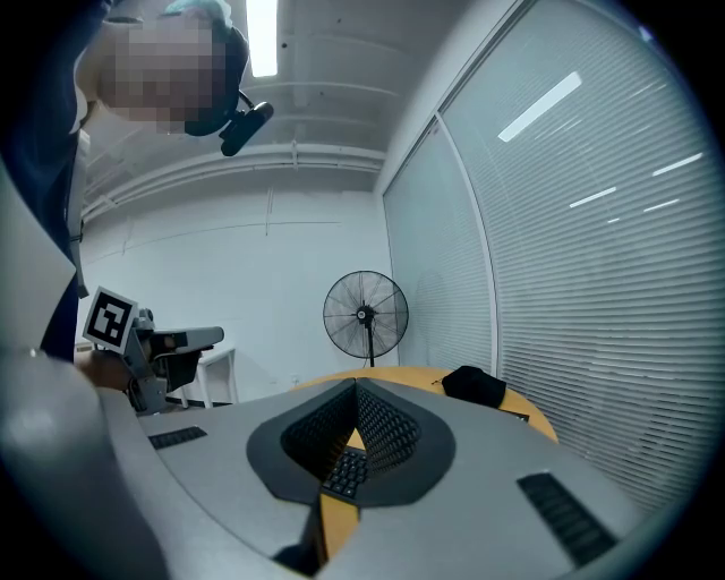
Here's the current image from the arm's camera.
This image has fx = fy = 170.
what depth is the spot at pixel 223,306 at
It's 146.9 cm away.
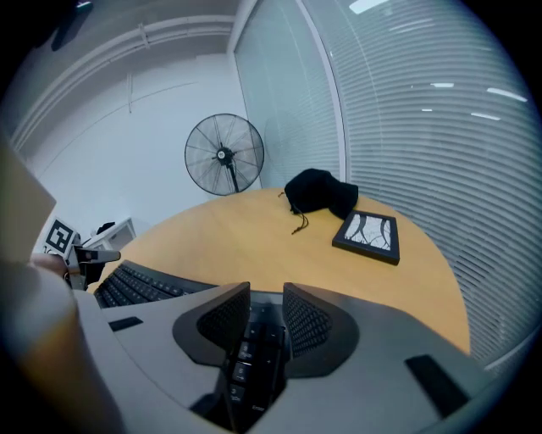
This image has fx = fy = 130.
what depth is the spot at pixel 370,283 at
It's 12.4 cm away.
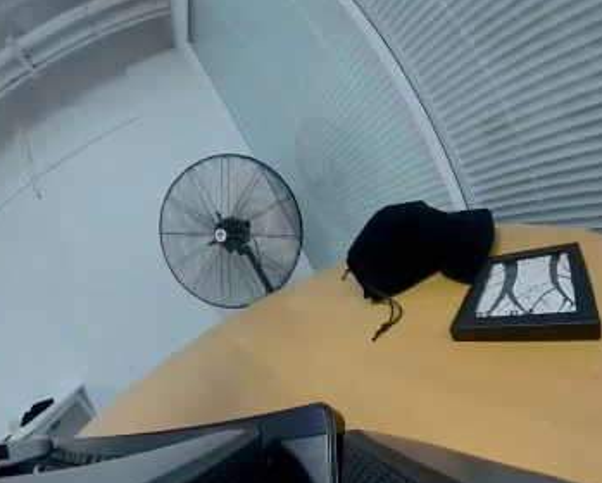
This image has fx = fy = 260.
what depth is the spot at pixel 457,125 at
It's 49.3 cm away.
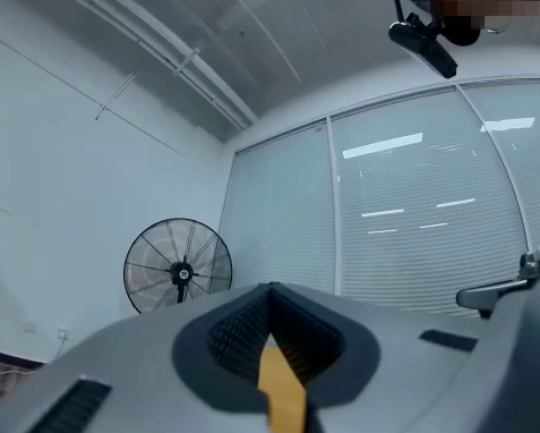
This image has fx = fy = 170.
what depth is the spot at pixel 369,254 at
It's 83.7 cm away.
